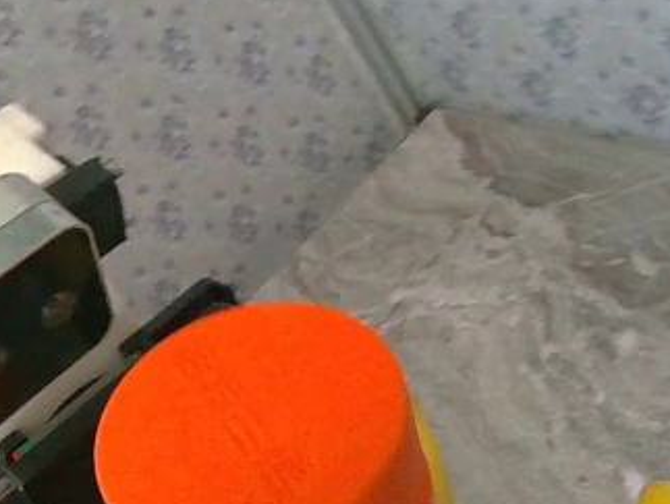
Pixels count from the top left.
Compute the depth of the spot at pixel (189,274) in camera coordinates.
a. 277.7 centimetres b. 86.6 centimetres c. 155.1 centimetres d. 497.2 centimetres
b
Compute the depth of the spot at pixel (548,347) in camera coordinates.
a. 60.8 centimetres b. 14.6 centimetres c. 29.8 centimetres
a
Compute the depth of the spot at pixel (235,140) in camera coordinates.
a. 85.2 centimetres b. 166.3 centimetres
a
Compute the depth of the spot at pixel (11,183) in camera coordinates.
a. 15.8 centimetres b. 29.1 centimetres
a
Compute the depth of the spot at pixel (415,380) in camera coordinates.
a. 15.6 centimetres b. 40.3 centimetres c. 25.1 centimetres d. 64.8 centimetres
d
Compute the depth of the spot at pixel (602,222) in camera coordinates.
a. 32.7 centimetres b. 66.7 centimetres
b
